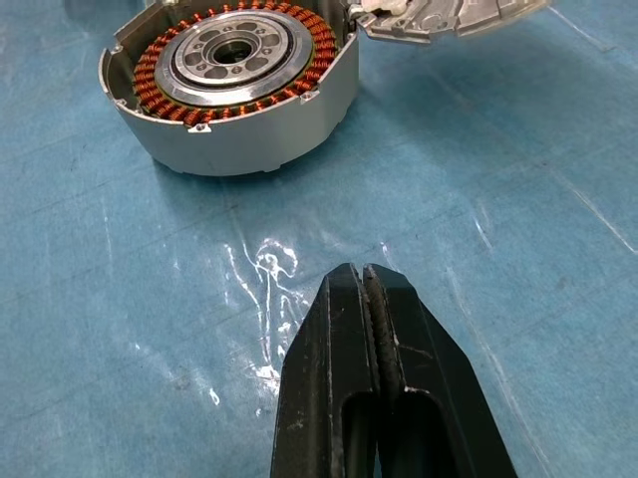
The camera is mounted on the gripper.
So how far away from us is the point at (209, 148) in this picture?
127 millimeters
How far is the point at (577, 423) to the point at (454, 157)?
92 millimeters
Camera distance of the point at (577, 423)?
97 millimeters
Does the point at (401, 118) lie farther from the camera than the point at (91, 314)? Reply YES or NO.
YES
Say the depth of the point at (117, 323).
128 millimeters
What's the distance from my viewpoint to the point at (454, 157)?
146 millimeters
